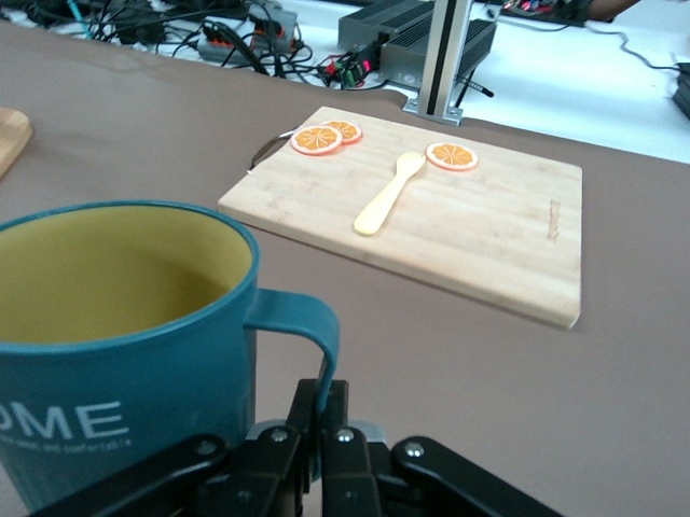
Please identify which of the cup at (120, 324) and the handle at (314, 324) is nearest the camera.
The handle
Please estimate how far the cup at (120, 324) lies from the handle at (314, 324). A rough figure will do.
8 cm
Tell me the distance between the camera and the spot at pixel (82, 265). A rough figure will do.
14 cm
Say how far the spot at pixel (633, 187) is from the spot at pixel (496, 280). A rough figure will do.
27 cm
